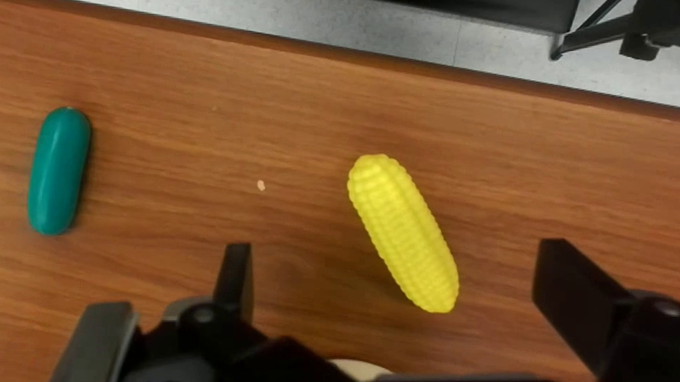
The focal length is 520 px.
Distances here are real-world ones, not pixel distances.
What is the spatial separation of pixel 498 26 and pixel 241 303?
105.2cm

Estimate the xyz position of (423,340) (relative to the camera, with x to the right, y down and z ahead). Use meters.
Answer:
(0.049, 0.088, 0.308)

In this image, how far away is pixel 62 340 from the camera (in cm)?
31.5

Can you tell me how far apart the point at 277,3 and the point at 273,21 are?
3.4cm

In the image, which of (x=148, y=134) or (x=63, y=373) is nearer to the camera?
(x=63, y=373)

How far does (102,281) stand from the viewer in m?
0.308

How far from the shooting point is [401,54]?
1.068 meters

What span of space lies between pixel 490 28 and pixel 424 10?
0.440ft

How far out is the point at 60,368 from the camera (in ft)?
0.303

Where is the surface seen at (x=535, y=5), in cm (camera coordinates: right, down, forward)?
(35.1, -33.6, 98.8)

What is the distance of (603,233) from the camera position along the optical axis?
29.3 cm

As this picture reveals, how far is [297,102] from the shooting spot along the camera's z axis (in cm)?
28.4

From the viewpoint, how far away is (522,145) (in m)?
0.285

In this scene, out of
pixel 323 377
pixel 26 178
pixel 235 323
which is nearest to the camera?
pixel 323 377

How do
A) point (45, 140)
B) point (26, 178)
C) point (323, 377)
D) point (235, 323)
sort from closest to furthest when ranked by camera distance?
point (323, 377) → point (235, 323) → point (45, 140) → point (26, 178)

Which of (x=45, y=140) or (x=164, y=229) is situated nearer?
(x=45, y=140)

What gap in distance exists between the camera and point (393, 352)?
0.310 metres

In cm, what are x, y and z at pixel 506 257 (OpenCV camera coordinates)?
(9.2, 3.7, 29.7)

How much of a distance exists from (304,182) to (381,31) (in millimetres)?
831

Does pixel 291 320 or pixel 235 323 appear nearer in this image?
pixel 235 323

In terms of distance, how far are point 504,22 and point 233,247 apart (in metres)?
0.964

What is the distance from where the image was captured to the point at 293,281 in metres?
0.304

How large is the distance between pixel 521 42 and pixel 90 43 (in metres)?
0.951
